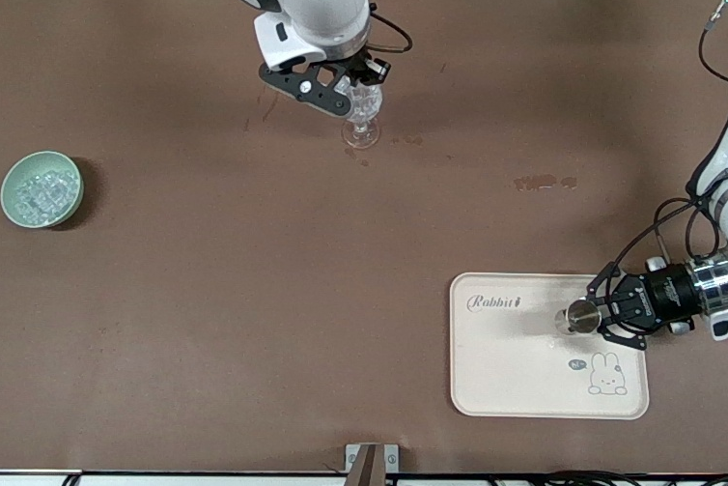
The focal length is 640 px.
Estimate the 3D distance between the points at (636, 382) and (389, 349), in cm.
38.6
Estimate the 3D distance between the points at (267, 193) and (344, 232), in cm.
15.2
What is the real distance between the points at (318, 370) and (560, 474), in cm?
39.3
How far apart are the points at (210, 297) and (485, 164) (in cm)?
52.2
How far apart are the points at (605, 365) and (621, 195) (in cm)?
28.7
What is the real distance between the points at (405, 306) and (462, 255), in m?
0.130
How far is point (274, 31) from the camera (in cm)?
71.0
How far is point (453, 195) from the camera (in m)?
1.105
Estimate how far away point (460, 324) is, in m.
1.026
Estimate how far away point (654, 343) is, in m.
1.012
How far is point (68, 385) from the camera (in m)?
1.012
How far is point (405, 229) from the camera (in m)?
1.088
